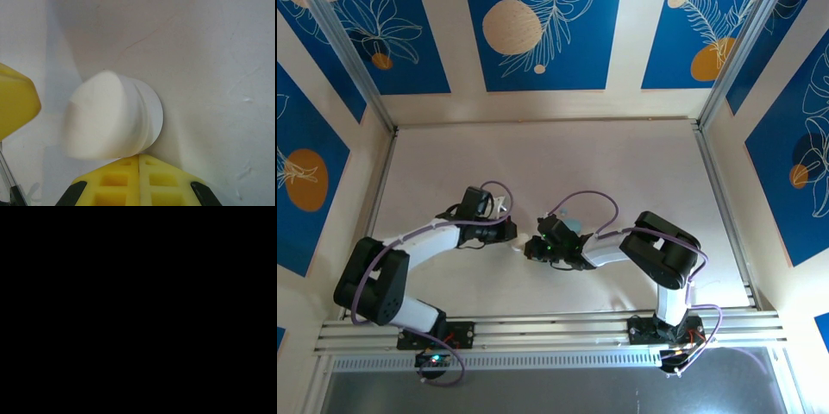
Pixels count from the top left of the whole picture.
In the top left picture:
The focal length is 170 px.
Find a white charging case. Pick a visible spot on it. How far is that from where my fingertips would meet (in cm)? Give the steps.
Where the fingertips would meet: at (139, 163), depth: about 9.4 cm
White charging case: at (109, 116), depth: about 6.9 cm
Forward = object depth - fingertip depth = 6.9 - 9.4 = -2.5 cm
Right of the fingertips: about -1.2 cm
Down from the fingertips: about -2.8 cm
Distance = sqrt(forward^2 + right^2 + down^2) = sqrt((-2.5)^2 + (-1.2)^2 + (-2.8)^2) = 3.9 cm
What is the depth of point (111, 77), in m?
0.074
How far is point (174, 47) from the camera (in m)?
0.079
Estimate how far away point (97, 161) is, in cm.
13.0
